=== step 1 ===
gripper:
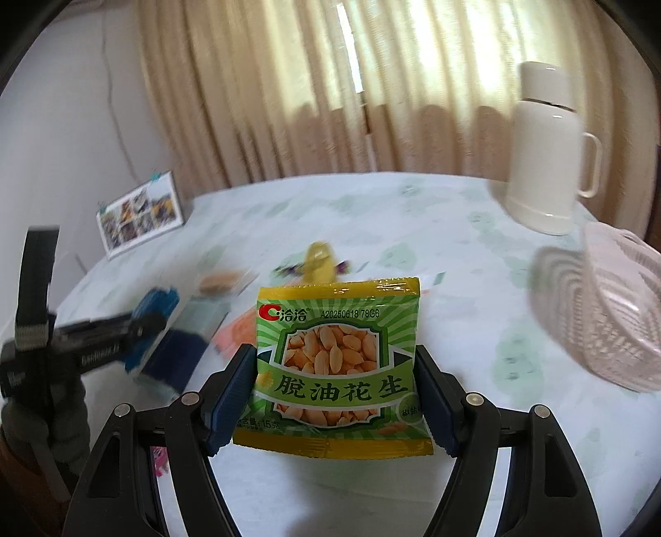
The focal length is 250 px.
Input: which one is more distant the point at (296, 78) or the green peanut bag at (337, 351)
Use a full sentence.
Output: Between the green peanut bag at (337, 351) and the point at (296, 78), the one that lies farther from the camera is the point at (296, 78).
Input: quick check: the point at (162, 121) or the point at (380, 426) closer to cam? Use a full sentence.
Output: In this photo, of the point at (162, 121) and the point at (380, 426), the one closer to the camera is the point at (380, 426).
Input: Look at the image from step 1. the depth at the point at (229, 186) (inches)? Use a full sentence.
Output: From where the picture was taken, the point at (229, 186) is about 42.7 in away.
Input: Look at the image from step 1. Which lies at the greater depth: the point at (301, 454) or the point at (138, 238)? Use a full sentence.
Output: Between the point at (301, 454) and the point at (138, 238), the object deeper in the scene is the point at (138, 238).
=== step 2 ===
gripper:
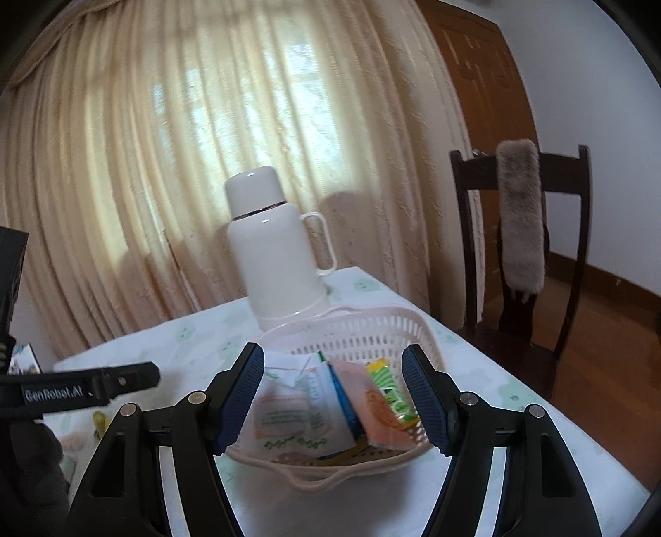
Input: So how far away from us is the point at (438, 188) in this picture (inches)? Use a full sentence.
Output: The point at (438, 188) lies at roughly 37.7 in from the camera.
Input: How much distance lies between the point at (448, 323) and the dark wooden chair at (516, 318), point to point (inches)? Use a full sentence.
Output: The vector from the point at (448, 323) to the dark wooden chair at (516, 318) has a length of 24.3 in.
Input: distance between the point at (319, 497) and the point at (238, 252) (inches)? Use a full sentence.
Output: The point at (319, 497) and the point at (238, 252) sit about 12.5 in from each other.
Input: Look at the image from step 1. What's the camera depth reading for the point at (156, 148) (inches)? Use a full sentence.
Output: The camera sees the point at (156, 148) at a depth of 38.2 in.
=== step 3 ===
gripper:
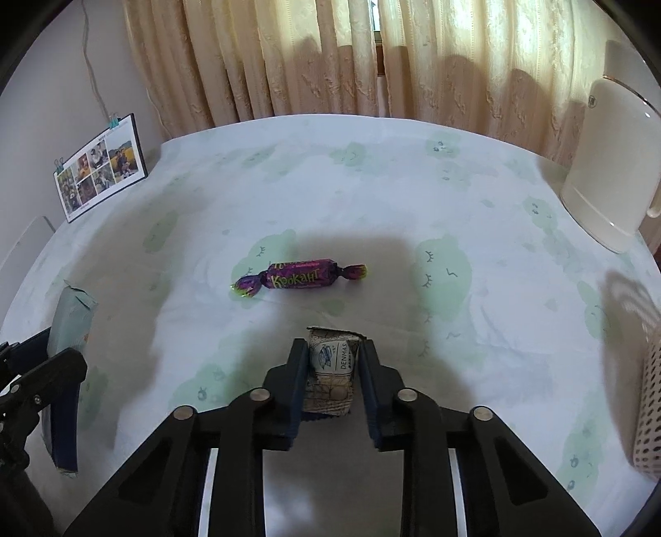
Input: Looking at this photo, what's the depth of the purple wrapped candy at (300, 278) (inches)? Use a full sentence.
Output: The distance between the lens and the purple wrapped candy at (300, 278) is 6.1 in.
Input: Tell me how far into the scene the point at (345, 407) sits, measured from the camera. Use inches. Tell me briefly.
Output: The point at (345, 407) sits 4.1 in from the camera.
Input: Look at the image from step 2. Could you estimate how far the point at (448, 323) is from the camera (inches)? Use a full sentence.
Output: Along the camera's viewing axis, the point at (448, 323) is 46.4 in out.
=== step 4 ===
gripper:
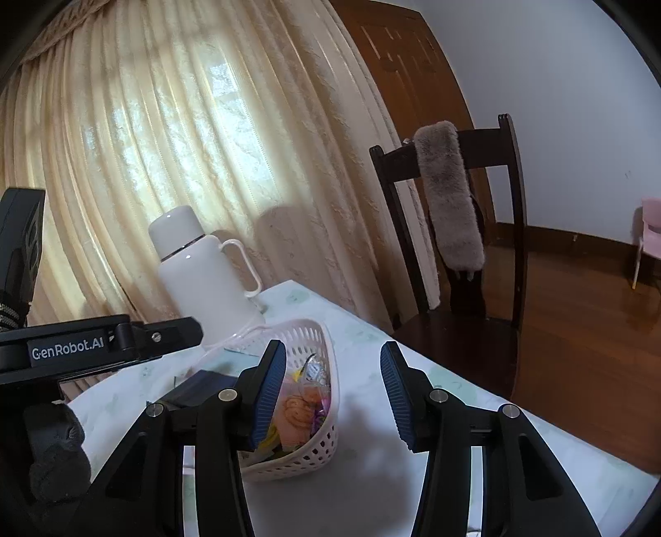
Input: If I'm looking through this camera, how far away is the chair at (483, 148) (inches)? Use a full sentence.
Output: In this image, the depth of the chair at (483, 148) is roughly 17.3 in.
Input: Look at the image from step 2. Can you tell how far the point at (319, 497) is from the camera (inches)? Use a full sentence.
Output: The camera is separated from the point at (319, 497) by 5.5 in.
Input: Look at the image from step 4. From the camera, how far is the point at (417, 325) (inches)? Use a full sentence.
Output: In camera coordinates, the point at (417, 325) has a depth of 29.7 in.
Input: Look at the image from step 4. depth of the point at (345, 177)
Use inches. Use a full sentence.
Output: The distance between the camera and the point at (345, 177) comes out to 41.6 in.
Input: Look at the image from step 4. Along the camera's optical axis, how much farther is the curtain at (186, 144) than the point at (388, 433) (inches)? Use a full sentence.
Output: Along the optical axis, the curtain at (186, 144) lies beyond the point at (388, 433) by 22.6 in.
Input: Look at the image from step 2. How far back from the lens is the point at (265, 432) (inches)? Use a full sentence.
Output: The range from the camera to the point at (265, 432) is 5.8 in.
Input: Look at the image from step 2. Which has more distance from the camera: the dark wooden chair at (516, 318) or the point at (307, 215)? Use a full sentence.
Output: Of the two, the point at (307, 215) and the dark wooden chair at (516, 318), the farther is the dark wooden chair at (516, 318).
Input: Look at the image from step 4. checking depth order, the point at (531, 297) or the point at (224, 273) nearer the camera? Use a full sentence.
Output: Measured from the camera, the closer of the point at (531, 297) and the point at (224, 273) is the point at (224, 273).
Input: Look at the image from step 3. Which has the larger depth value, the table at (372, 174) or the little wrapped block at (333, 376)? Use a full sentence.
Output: Comparing the little wrapped block at (333, 376) and the table at (372, 174), the more distant object is the table.
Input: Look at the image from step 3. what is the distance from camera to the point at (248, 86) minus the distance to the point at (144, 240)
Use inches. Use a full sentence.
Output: Taking the point at (144, 240) as the reference, the point at (248, 86) is farther away by 16.7 in.
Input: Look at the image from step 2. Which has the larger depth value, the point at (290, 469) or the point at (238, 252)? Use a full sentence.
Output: Ranking the point at (290, 469) and the point at (238, 252) by depth, the farther comes out as the point at (238, 252).
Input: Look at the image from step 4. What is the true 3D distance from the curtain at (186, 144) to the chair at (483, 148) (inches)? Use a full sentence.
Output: Taking depth into account, the curtain at (186, 144) and the chair at (483, 148) are 38.1 in apart.
